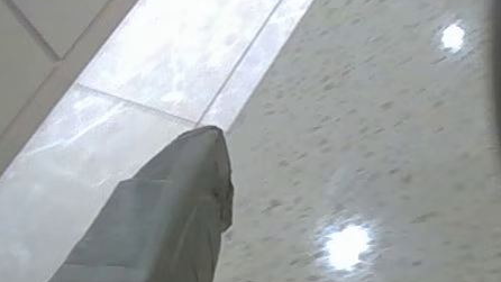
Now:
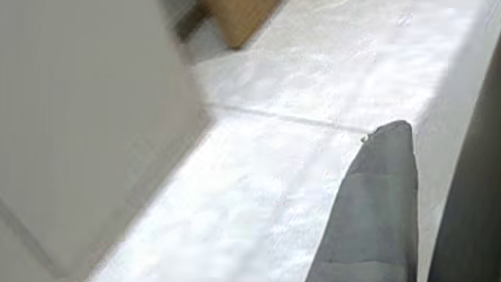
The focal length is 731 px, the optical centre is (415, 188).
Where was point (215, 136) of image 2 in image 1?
out of view
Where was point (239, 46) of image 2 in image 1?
out of view
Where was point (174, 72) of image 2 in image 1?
out of view
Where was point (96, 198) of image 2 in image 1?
out of view
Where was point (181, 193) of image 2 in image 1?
out of view
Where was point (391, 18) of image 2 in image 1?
out of view
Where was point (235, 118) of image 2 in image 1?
out of view
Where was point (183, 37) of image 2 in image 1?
out of view
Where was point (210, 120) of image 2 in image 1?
out of view
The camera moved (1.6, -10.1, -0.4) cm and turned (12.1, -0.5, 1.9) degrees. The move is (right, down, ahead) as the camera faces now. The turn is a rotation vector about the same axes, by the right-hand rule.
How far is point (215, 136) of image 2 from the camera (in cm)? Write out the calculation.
Same point in image 1: out of view, so can't triangulate
Depth ≈ 177.8 cm
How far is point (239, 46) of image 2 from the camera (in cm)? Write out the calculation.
Same point in image 1: out of view, so can't triangulate
Depth ≈ 201.5 cm
